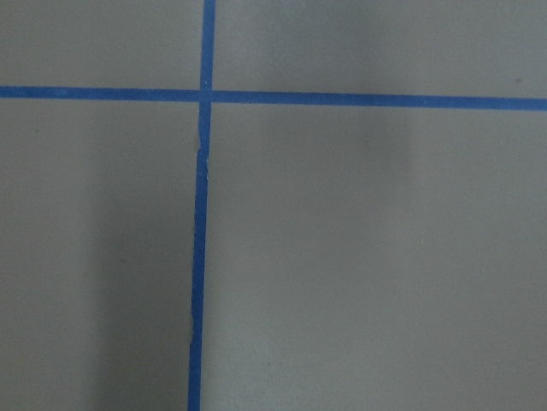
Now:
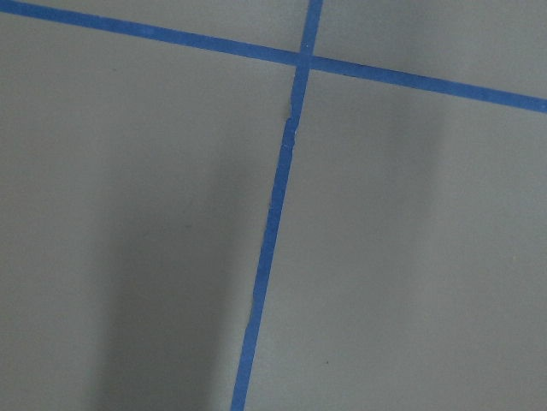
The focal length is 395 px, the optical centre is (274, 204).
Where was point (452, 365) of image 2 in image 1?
[382, 348]
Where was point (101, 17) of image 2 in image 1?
[18, 86]
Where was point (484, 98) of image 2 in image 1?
[370, 104]
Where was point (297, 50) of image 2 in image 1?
[198, 87]
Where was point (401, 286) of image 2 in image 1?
[324, 284]
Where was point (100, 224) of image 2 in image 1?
[44, 272]
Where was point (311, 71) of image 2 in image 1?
[213, 104]
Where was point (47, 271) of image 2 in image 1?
[3, 322]
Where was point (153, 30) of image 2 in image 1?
[66, 90]
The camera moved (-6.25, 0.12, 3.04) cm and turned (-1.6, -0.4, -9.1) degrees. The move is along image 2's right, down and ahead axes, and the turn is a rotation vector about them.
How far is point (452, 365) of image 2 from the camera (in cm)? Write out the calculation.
Match in image 1: (382, 348)
Lens distortion: small
Without the rotation = (382, 348) rotated by (1.6, 0.4, 9.1) degrees = (361, 351)
Parallax in x = 361 - 452 = -91 px
Pixels from centre = 361 - 274 = 87 px
Depth = (focal length * move right - pixels from centre * move ahead) / parallax = (395 * (-6.25) - 87 * 3.04) / (-91) = (-2468.75 - 264.48) / (-91) = -2733.23 / (-91) = 30.0 cm
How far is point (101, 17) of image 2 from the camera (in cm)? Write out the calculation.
Match in image 1: (18, 86)
Lens distortion: small
Without the rotation = (18, 86) rotated by (1.6, 0.4, 9.1) degrees = (42, 35)
Parallax in x = 42 - 101 = -59 px
Pixels from centre = 42 - 274 = -232 px
Depth = (focal length * move right - pixels from centre * move ahead) / parallax = (395 * (-6.25) - (-232) * 3.04) / (-59) = (-2468.75 - (-705.28)) / (-59) = -1763.47 / (-59) = 29.9 cm
